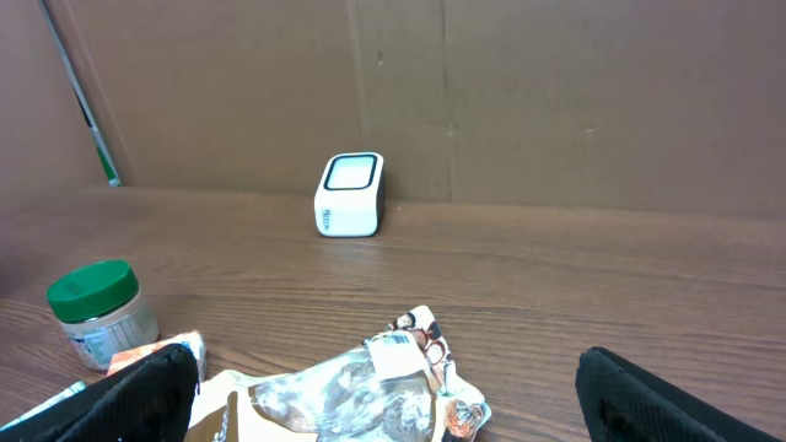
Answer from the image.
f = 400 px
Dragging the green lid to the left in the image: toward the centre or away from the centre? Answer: Away from the centre
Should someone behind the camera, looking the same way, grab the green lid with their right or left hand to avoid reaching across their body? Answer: Left
